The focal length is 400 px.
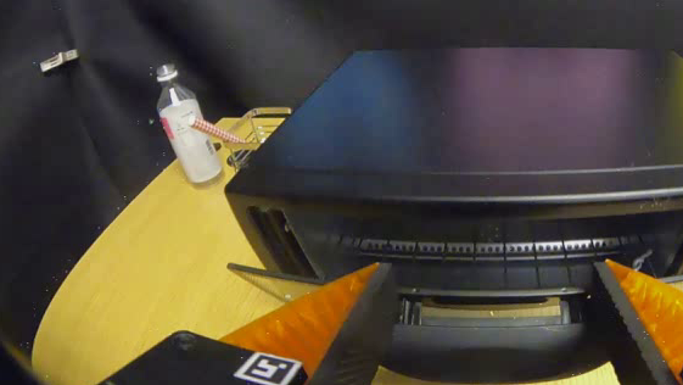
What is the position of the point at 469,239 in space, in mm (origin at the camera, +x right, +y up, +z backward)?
(102, -46, -316)

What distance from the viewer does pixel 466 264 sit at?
31.7 cm

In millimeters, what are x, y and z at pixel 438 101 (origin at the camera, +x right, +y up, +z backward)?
(61, 66, -241)

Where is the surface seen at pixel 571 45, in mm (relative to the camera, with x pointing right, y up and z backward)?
(413, 307, -594)

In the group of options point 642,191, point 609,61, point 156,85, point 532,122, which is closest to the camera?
point 642,191

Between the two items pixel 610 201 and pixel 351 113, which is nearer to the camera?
pixel 610 201

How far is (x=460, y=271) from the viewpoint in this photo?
31.5 centimetres

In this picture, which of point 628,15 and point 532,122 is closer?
point 532,122

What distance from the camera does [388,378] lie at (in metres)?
0.28

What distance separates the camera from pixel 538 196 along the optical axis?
0.15 metres

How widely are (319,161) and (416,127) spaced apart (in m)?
0.06

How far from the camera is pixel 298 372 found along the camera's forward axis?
3.44 inches

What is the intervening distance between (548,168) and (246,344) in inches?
5.91

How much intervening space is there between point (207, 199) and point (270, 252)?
0.34 m

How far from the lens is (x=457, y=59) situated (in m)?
0.30

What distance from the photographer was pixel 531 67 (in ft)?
0.86

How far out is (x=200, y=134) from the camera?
524 mm

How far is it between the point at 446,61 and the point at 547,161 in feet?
0.55

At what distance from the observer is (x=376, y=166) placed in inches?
7.76

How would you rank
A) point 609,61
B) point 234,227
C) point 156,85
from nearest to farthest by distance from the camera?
point 609,61
point 234,227
point 156,85

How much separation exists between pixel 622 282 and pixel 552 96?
0.16 m

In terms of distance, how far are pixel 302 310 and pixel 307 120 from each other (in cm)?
15.9

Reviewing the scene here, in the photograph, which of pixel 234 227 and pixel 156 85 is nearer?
pixel 234 227
